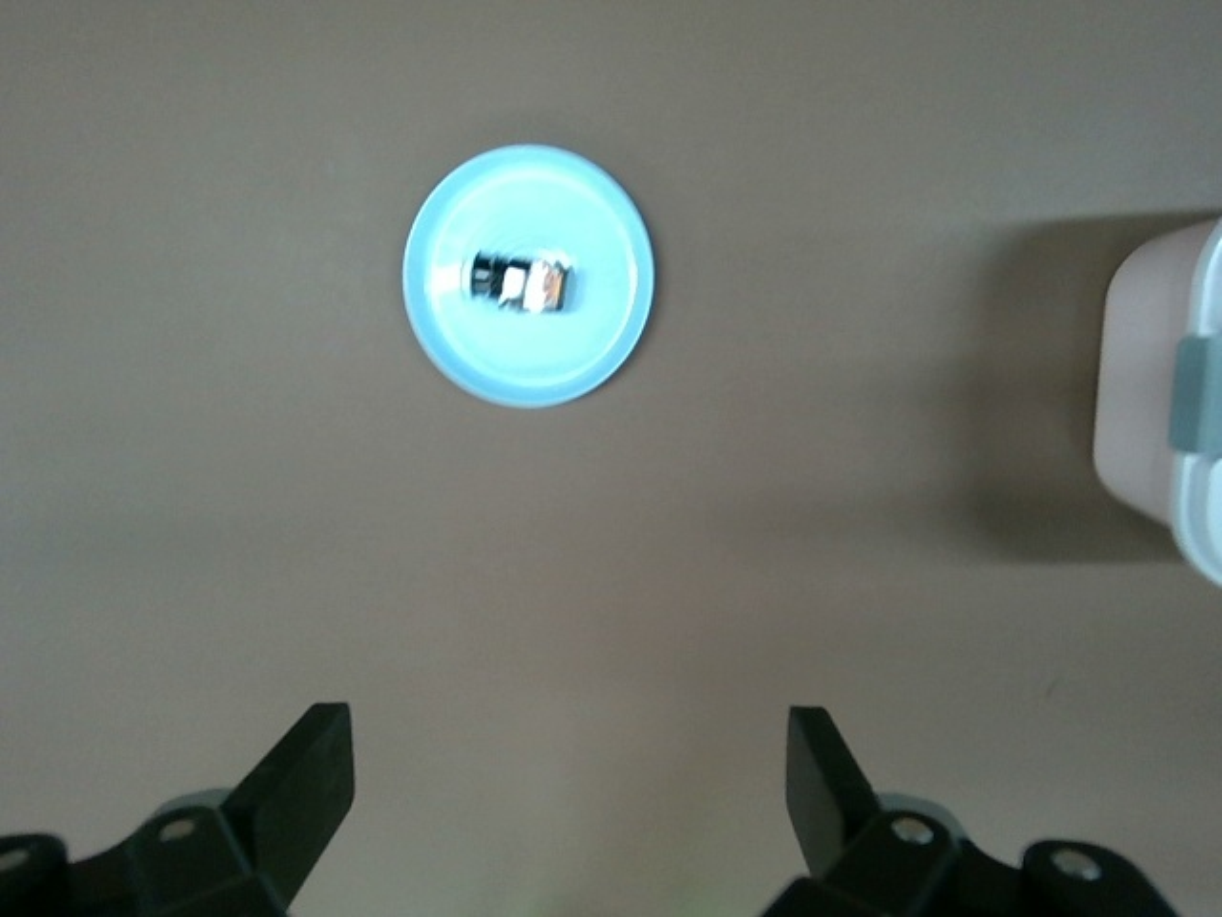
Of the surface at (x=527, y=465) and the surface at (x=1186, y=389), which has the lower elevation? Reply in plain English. The one that's lower is the surface at (x=527, y=465).
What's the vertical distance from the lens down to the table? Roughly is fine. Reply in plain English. The lens's height over the table is 571 mm.
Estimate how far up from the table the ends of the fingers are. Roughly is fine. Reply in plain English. The fingertips are 423 mm off the table.
